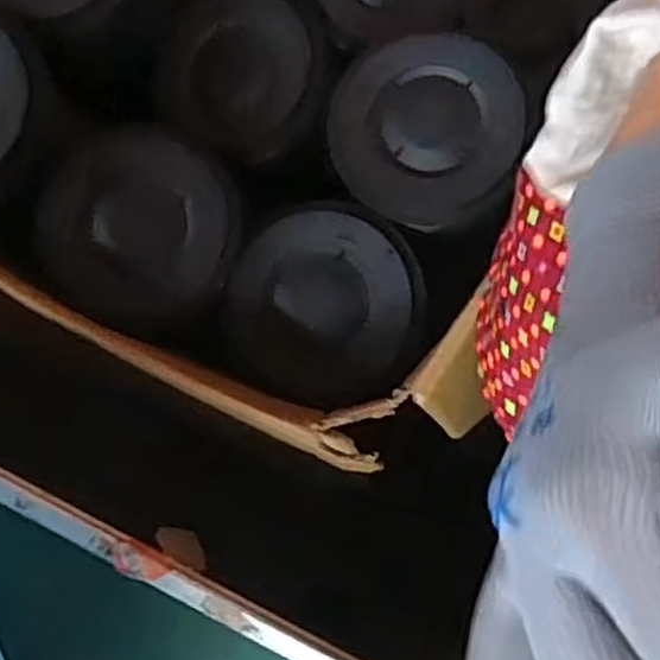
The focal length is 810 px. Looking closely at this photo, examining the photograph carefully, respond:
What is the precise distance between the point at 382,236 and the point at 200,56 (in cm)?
16.3

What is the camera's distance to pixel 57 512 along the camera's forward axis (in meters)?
0.368

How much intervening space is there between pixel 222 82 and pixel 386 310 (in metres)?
0.177

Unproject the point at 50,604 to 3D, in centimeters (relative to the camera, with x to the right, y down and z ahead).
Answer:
(-12.3, 11.9, 35.9)

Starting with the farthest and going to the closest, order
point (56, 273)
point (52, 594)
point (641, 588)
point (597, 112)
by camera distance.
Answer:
point (56, 273), point (52, 594), point (597, 112), point (641, 588)

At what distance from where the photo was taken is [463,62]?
0.478 meters

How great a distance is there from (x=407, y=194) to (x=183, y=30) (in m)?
0.175

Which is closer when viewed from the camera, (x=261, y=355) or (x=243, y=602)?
(x=243, y=602)

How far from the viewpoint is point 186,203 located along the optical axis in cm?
47.6

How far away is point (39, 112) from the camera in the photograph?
44.5 cm

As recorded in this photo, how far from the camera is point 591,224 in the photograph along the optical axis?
0.236 metres

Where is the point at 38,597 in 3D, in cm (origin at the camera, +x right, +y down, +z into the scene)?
(-12.8, 11.6, 35.9)

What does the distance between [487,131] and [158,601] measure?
0.308m

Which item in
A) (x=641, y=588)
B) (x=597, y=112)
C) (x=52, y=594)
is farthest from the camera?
(x=52, y=594)

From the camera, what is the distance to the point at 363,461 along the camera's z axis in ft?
1.424

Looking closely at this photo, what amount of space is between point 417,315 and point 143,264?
0.165 m

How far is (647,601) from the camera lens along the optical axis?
178 millimetres

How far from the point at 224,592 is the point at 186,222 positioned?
0.212 meters

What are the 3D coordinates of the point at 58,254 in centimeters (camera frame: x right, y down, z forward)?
(-15.8, -4.4, 45.8)

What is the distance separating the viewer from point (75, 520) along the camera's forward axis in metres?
0.368

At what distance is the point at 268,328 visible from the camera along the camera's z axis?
0.484 meters

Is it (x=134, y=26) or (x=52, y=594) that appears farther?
(x=134, y=26)

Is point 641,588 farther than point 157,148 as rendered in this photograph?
No
